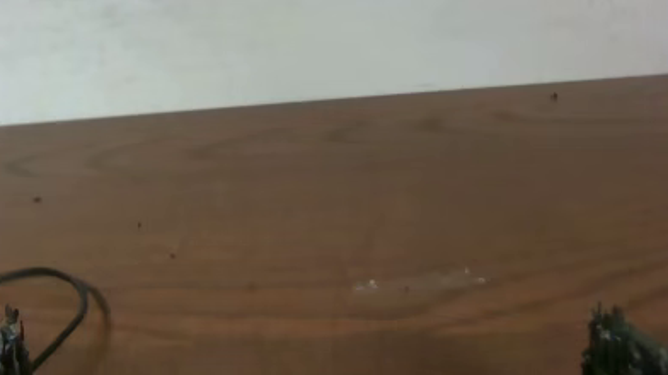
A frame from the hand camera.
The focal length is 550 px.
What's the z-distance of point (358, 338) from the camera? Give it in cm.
~31.8 cm

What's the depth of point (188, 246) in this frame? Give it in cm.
~40.3 cm

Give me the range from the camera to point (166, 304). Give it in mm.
~352 mm

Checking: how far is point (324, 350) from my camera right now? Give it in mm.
~312 mm

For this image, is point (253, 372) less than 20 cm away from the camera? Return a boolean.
false

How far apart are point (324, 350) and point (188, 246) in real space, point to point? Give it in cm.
~14.5 cm

